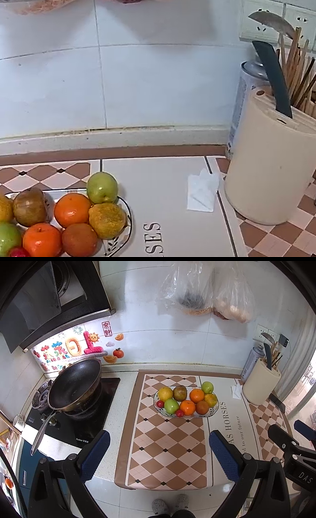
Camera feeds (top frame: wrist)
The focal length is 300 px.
What's the range from the camera to the patterned oval plate near (124,239)?
Answer:
roughly 44 cm
distance camera the folded tissue near (201,193)
Answer:
roughly 53 cm
Which is the more distant of point (219,34) and point (302,189)?
Answer:
point (219,34)
Estimate, in the real 3D scene, the distance from the folded tissue near (201,193) to the cream utensil holder near (275,163).
Answer:
roughly 15 cm
Point (136,95) vs the cream utensil holder near (275,163): how much deeper into the scene is the first?
Answer:
roughly 16 cm
Which one's further back, point (183,185) or point (205,120)?
Answer:
point (205,120)
